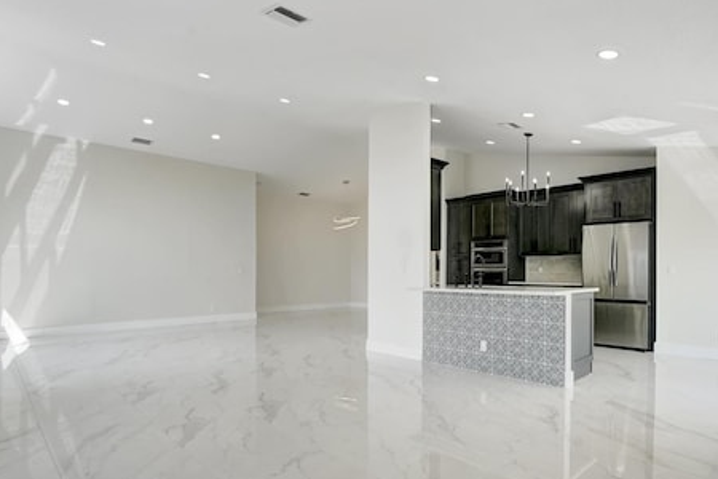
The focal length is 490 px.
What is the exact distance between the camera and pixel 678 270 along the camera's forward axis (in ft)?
20.2

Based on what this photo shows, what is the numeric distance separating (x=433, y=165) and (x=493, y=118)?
1331 mm

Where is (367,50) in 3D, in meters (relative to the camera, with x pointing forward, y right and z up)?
(4.53, 0.10, 1.67)

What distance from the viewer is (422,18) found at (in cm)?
376

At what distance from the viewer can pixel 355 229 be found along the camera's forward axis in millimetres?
14089

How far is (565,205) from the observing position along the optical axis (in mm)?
7752

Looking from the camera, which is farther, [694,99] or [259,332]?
[259,332]

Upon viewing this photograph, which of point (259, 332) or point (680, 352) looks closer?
point (680, 352)

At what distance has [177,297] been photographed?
983 cm

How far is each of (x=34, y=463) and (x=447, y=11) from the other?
390 centimetres

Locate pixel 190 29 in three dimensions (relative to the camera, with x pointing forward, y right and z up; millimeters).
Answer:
(4589, -1425, 1799)

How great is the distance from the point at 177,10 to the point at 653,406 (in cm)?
506

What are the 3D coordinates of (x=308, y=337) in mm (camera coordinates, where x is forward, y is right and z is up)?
(8094, -790, -1604)

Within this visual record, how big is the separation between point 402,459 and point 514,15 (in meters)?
3.07

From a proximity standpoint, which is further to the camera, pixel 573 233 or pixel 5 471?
pixel 573 233

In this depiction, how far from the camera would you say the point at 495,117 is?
611 cm

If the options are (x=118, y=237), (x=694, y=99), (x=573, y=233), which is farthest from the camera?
(x=118, y=237)

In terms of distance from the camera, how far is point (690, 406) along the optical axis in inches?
151

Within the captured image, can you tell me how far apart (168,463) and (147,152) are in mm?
7743

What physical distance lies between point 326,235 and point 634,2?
10.9 meters

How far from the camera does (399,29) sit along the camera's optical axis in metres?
4.00

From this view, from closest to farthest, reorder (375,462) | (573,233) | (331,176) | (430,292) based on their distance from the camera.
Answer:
(375,462) < (430,292) < (573,233) < (331,176)

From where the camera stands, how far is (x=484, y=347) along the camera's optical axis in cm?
529
